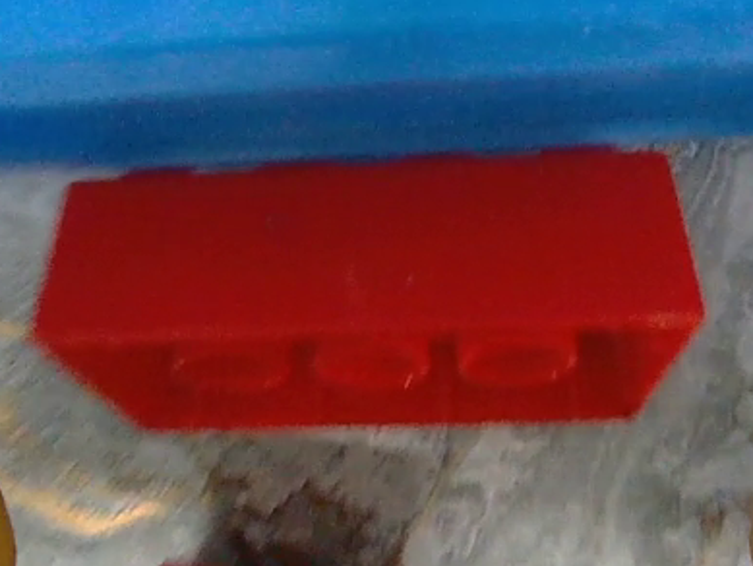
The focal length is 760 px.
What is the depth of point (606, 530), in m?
0.11
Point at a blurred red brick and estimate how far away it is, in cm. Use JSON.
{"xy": [364, 287], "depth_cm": 7.3}
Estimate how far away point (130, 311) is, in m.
0.07
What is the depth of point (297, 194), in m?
0.08
